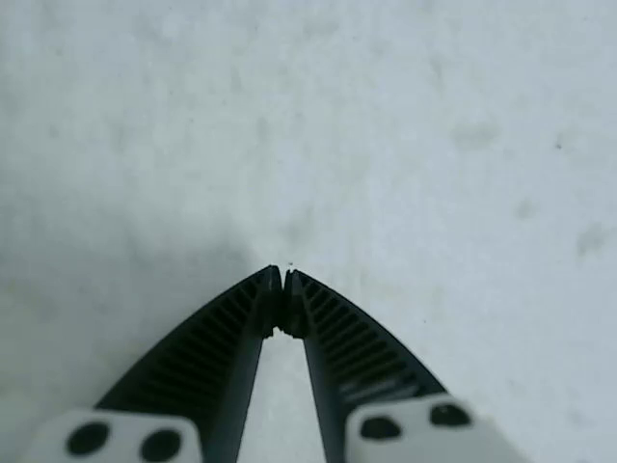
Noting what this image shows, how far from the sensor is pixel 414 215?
18.4 cm

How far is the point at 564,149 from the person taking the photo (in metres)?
0.208

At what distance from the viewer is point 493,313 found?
0.196 metres

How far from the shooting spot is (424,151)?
0.608 ft

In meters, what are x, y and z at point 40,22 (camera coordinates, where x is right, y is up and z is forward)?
(-0.093, 0.069, 0.144)

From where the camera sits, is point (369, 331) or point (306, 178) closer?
point (369, 331)

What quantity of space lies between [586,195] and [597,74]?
0.059 metres

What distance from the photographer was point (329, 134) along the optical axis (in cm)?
17.3

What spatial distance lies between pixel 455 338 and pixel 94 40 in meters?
0.181

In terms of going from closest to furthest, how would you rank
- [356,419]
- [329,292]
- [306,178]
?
[356,419] → [329,292] → [306,178]

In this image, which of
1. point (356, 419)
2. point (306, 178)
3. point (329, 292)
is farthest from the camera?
point (306, 178)

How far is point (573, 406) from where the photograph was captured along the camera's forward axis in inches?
8.26

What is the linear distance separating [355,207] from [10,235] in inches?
4.72

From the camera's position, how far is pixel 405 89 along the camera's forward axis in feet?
0.600

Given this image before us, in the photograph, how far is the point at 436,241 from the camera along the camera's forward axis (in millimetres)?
187

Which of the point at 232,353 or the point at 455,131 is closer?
the point at 232,353

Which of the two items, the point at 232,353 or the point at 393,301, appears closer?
the point at 232,353

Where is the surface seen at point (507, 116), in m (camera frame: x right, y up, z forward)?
(0.085, 0.052, 0.198)

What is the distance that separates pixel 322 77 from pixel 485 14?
0.084m

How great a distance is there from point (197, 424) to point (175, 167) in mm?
102

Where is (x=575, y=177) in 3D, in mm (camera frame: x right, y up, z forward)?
(122, 26, 210)

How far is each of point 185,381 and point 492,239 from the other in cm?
15.4

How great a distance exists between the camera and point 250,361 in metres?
0.106
